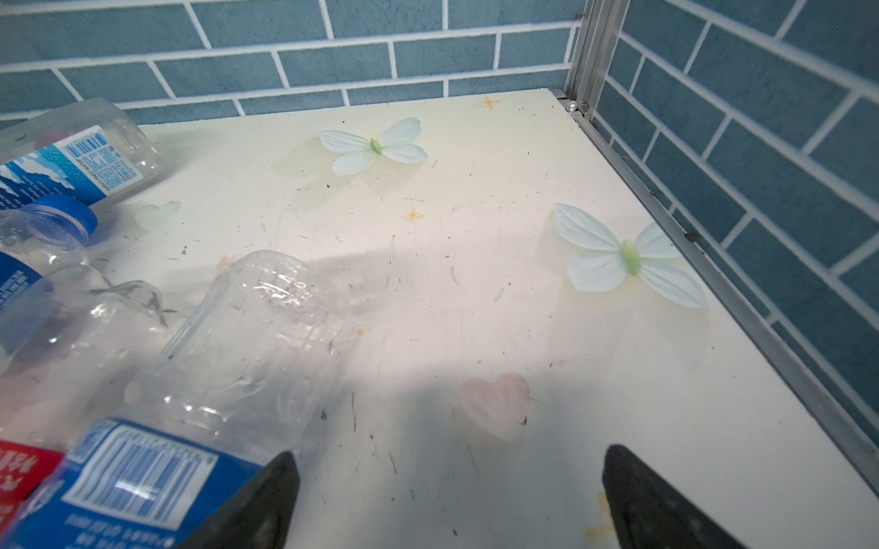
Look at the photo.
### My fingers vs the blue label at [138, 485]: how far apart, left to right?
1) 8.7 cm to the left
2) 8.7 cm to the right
1

